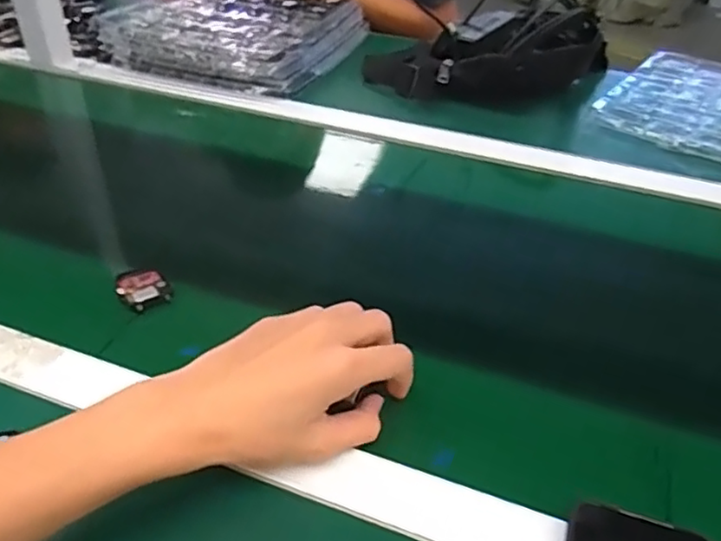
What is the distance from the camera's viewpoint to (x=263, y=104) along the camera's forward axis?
79.6 centimetres

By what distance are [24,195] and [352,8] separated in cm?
109.1

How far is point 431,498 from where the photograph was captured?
1.242 feet

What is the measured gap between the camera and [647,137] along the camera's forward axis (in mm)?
750

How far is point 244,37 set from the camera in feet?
2.730

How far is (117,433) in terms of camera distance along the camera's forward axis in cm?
32.4

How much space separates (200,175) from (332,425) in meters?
1.177

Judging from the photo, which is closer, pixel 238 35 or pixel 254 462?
pixel 254 462

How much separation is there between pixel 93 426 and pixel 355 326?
157mm

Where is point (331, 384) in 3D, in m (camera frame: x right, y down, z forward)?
(-0.017, 0.065, 0.370)

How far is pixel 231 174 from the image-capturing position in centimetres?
141.0

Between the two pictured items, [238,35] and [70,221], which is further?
[70,221]

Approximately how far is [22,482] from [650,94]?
2.682ft

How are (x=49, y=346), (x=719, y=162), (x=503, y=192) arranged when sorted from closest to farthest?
(x=49, y=346)
(x=719, y=162)
(x=503, y=192)

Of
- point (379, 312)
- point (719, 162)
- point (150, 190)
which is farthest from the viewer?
point (150, 190)

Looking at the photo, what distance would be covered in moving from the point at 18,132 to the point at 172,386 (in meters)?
1.449

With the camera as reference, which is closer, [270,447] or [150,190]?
[270,447]

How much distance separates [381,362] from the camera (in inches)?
15.30

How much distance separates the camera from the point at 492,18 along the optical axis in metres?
0.824

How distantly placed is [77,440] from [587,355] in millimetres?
1132

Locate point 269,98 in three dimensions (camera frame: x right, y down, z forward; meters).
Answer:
(-0.113, -0.215, 0.807)

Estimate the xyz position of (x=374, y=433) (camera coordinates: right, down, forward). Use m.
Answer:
(0.009, 0.101, 0.404)

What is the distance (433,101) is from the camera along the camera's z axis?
82.9 cm
